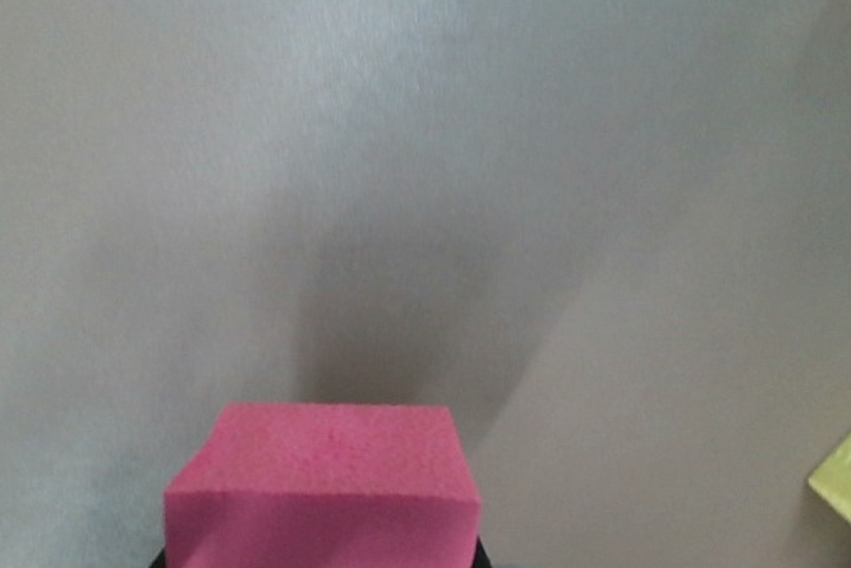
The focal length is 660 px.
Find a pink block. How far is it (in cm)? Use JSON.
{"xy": [321, 521], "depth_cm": 11.9}
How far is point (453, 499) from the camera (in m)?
0.12
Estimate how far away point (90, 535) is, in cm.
22.2
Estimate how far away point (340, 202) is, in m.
0.21
